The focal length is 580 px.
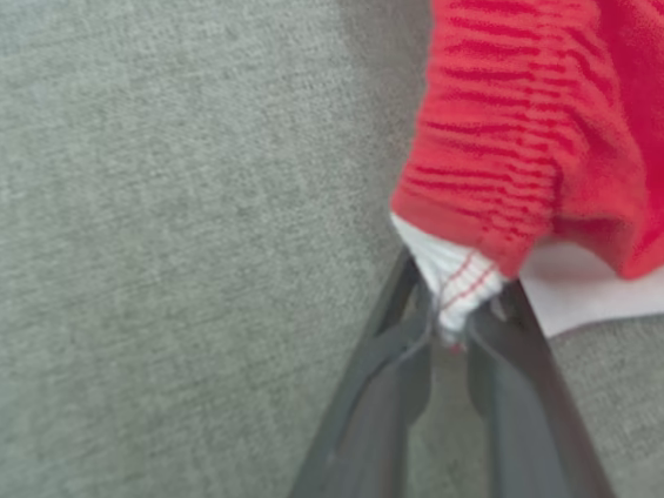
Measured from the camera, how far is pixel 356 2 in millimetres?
118

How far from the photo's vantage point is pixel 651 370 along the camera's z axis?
9.3 cm

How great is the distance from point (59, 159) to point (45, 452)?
4.8 cm

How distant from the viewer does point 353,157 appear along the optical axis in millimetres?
106

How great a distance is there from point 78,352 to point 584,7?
9.1 cm

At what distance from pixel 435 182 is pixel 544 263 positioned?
3.1 cm

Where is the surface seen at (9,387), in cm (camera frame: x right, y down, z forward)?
(-4.8, 2.0, 9.8)

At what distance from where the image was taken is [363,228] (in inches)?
4.01

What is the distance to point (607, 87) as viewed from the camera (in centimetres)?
7.0

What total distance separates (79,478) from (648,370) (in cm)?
9.0

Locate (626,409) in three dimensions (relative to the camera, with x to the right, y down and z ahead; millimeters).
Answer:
(49, 27, 91)

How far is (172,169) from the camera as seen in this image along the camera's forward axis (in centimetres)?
10.8

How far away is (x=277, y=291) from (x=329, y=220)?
0.049 ft

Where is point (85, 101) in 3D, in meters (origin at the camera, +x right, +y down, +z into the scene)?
(-0.045, -0.028, 0.114)

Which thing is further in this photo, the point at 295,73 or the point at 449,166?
the point at 295,73

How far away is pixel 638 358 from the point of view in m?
0.09

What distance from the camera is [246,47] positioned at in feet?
0.38

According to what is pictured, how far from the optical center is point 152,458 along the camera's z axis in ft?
0.31

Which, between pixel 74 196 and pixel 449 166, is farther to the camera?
pixel 74 196
